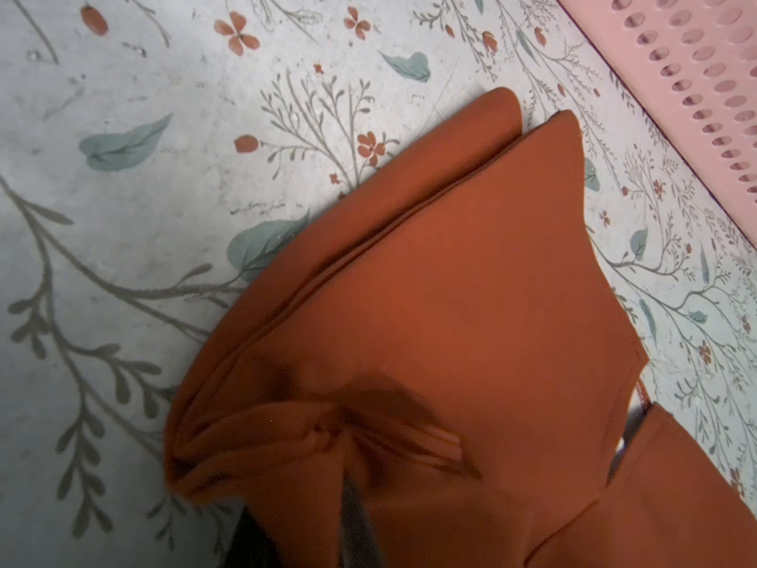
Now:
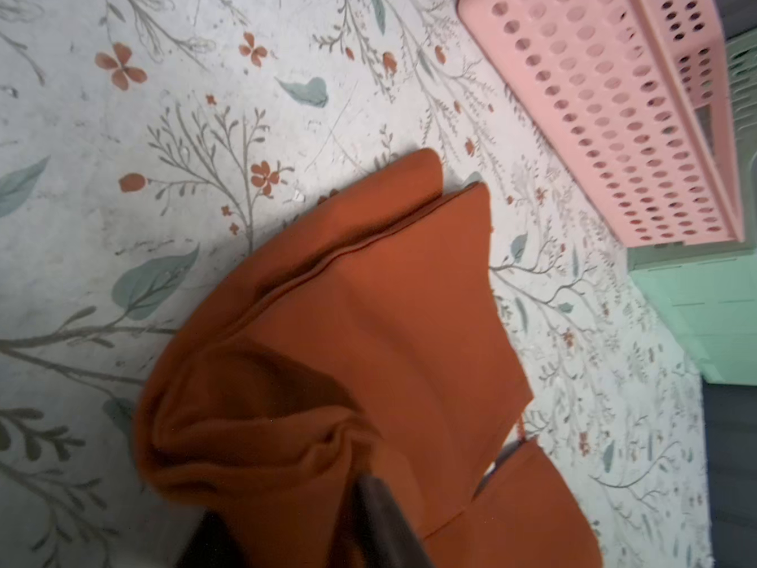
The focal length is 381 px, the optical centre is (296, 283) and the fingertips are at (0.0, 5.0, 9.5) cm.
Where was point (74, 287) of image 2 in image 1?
[193, 243]
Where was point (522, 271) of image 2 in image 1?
[645, 270]
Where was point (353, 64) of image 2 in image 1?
[453, 41]
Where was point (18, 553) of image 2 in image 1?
[133, 517]
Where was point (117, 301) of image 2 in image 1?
[232, 261]
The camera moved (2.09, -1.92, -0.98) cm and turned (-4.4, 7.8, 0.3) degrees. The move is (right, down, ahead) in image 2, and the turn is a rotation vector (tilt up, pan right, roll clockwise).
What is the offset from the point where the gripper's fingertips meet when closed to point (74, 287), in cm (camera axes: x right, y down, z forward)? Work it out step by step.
Match in image 1: (193, 243)
Lens distortion: small
With the camera's turn undone = (193, 243) rotated by (4.4, -7.8, -0.3) degrees = (133, 211)
Shift in y = 211 - 287 = -76 px
Pixels from centre = 211 - 283 = -72 px
Depth = (focal length * move down - pixels from centre * move ahead) / shift = (381 * (-1.92) - (-72) * (-0.98)) / (-76) = (-731.52 - 70.56) / (-76) = -802.08 / (-76) = 10.6 cm
Right of the camera = (x - centre x) * depth / focal length = (74 - 296) * 10.6 / 381 = -6.2 cm
Down from the camera = (y - centre y) * depth / focal length = (287 - 283) * 10.6 / 381 = 0.1 cm
From the fingertips = (right, down, depth) - fingertips = (-6.2, 0.1, 10.6) - (0.0, 5.0, 9.5) = (-6.2, -4.9, 1.1) cm
Between the fingers? no
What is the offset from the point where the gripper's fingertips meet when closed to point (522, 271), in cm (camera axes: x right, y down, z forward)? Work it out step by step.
Match in image 1: (645, 270)
Lens distortion: small
With the camera's turn undone = (645, 270) rotated by (4.4, -7.8, -0.3) degrees = (561, 242)
Shift in x = 561 - 522 = 39 px
Pixels from centre = 561 - 296 = 265 px
Depth = (focal length * move right - pixels from centre * move ahead) / shift = (381 * 2.09 - 265 * (-0.98)) / 39 = (796.29 - (-259.7)) / 39 = 1055.99 / 39 = 27.1 cm
Right of the camera = (x - centre x) * depth / focal length = (522 - 296) * 27.1 / 381 = 16.1 cm
Down from the camera = (y - centre y) * depth / focal length = (271 - 283) * 27.1 / 381 = -0.9 cm
From the fingertips = (right, down, depth) - fingertips = (16.1, -0.9, 27.1) - (0.0, 5.0, 9.5) = (16.1, -5.9, 17.6) cm
Between the fingers? no
